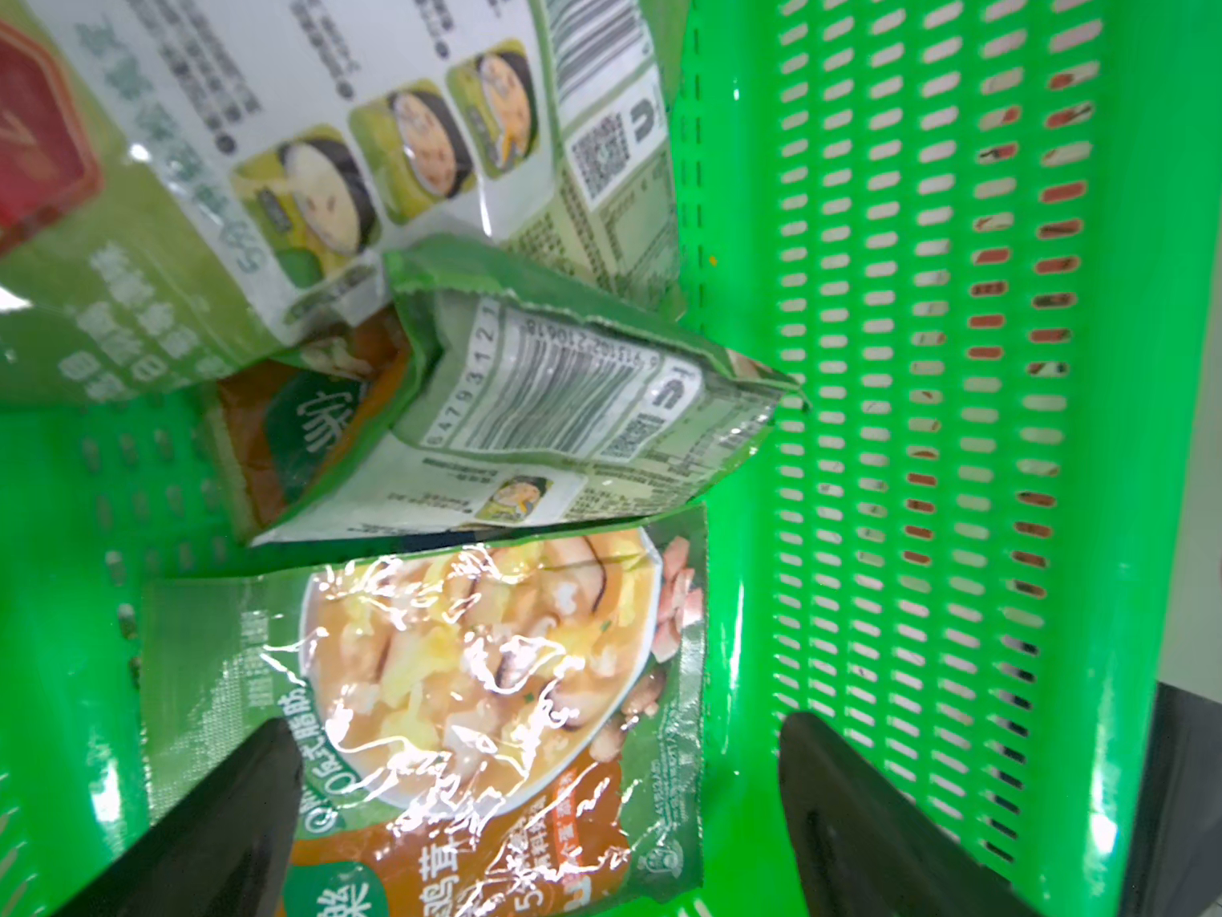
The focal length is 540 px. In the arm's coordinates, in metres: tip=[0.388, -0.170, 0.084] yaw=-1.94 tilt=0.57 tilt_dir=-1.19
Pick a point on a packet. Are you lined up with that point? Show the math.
Packet: pixel (483, 684)
Where the gripper would land: (458, 630)
Gap right in the image ≈ 0.006 m
Gap up in the image ≈ -0.016 m
Image right, in the arm's axes = (cos(yaw), sin(yaw)) = (cos(-1.94), sin(-1.94)) = (-0.361, -0.933)
Image up, in the arm's axes = (-sin(yaw), cos(yaw)) = (0.933, -0.361)
Move = gap right × image right + gap up × image up = 0.006 × (-0.361, -0.933) + (-0.016) × (0.933, -0.361) = (-0.017, 0.000) m
New position = tip + move = (0.388, -0.170) + (-0.017, 0.000) = (0.371, -0.170) m
Length of the move = √((-0.017)² + 0.000²) = 0.017 m
Lined up (within 0.02 m)? 0.017 < 0.02, so yes
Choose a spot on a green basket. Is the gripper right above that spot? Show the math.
Green basket: pixel (953, 143)
Where the gripper would land: (458, 630)
Gap right in the image ≈ 0.112 m
Gap up in the image ≈ 0.114 m
Image right, in the arm's axes = (cos(yaw), sin(yaw)) = (cos(-1.94), sin(-1.94)) = (-0.361, -0.933)
Image up, in the arm's axes = (-sin(yaw), cos(yaw)) = (0.933, -0.361)
Move = gap right × image right + gap up × image up = 0.112 × (-0.361, -0.933) + 0.114 × (0.933, -0.361) = (0.066, -0.146) m
New position = tip + move = (0.388, -0.170) + (0.066, -0.146) = (0.454, -0.316) m
Length of the move = √(0.066² + (-0.146)²) = 0.160 m
Lined up (within 0.02 m)? 0.160 ≥ 0.02, so no
